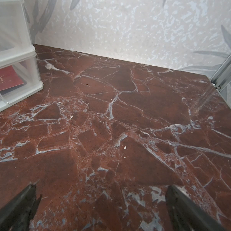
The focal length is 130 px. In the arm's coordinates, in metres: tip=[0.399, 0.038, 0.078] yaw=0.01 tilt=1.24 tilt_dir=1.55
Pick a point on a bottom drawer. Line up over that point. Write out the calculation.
Bottom drawer: pixel (31, 80)
Where the gripper would land: (93, 211)
Error right in the picture ≈ -0.129 m
Error up in the picture ≈ 0.186 m
Picture right, in the arm's axes = (cos(yaw), sin(yaw)) = (cos(0.01), sin(0.01)) = (1.000, 0.010)
Picture up, in the arm's axes = (-sin(yaw), cos(yaw)) = (-0.010, 1.000)
Move = error right · picture right + error up · picture up = -0.129 · (1.000, 0.010) + 0.186 · (-0.010, 1.000) = (-0.131, 0.185) m
Target = tip + move = (0.399, 0.038) + (-0.131, 0.185) = (0.268, 0.223) m
Distance to move = √((-0.131)² + 0.185²) = 0.227 m
Lined up before the move (within 0.02 m)? 0.227 ≥ 0.02, so no
